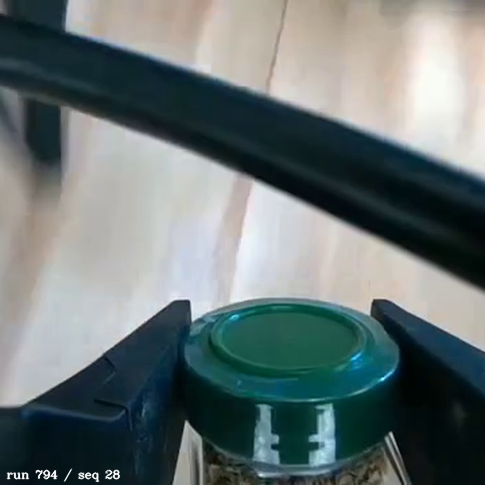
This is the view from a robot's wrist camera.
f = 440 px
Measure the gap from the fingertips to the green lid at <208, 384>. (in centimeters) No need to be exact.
4 cm

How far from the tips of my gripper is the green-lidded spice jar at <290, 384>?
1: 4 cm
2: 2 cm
1

